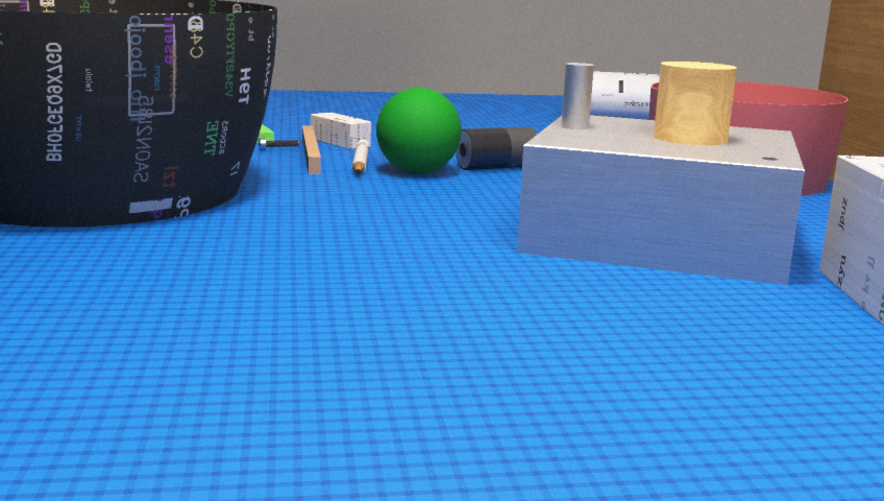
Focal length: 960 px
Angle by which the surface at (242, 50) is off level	84°
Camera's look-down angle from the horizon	16°
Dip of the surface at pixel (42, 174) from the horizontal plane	71°
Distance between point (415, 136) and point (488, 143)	7 centimetres
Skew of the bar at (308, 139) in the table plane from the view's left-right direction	80°
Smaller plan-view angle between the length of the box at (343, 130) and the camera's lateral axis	48°
